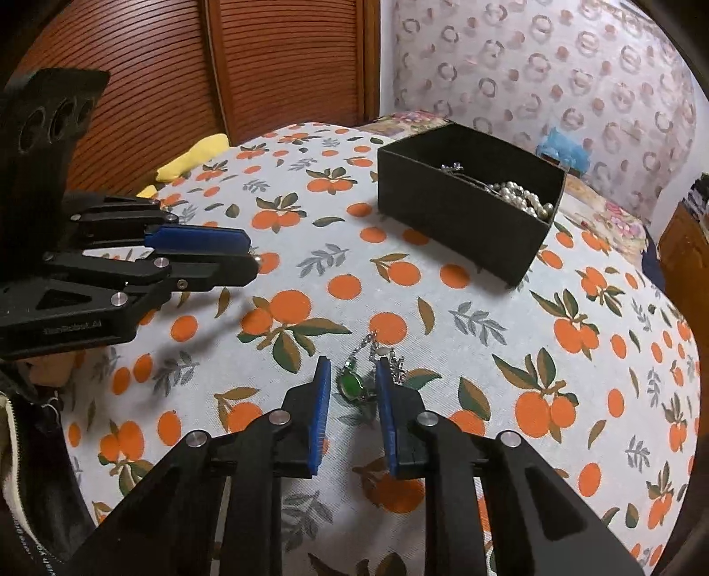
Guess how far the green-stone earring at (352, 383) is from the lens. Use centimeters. 13.2cm
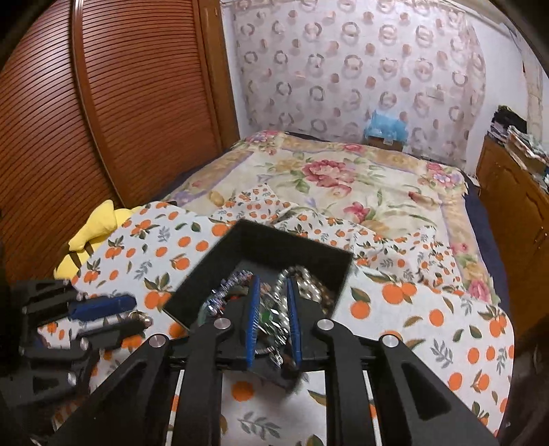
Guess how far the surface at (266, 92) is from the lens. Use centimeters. 175.3cm
